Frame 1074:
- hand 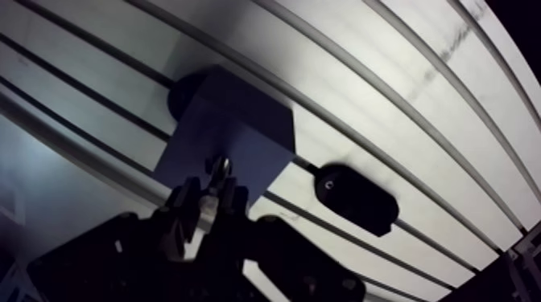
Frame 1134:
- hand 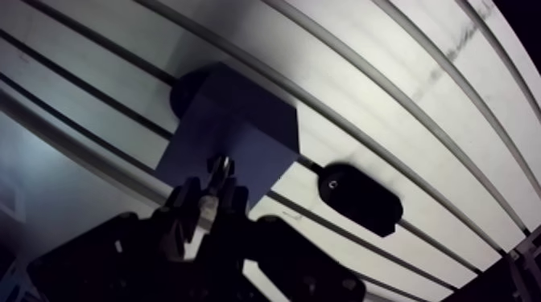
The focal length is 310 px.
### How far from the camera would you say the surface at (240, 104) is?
The camera is 19.7 cm from the surface at (240, 104).

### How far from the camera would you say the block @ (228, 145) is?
The block @ (228, 145) sits about 19.2 cm away.

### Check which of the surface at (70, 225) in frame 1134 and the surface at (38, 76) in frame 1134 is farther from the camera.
The more distant is the surface at (70, 225) in frame 1134.

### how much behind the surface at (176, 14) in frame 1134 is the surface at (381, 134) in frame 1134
4.2 cm more distance.

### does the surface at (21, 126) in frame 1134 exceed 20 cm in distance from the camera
yes

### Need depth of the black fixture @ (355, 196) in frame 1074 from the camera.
Its depth is about 28.6 cm.

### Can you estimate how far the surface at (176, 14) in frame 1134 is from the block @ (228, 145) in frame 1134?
11.8 cm

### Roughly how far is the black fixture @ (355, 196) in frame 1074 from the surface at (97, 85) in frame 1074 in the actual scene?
Roughly 26.4 cm.

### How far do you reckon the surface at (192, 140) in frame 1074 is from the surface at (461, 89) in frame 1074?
Approximately 23.8 cm.

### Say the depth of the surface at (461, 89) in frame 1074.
23.8 cm.

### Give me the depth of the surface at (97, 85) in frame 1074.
24.7 cm from the camera.

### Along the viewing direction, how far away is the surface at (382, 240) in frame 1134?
33.3 cm or so.

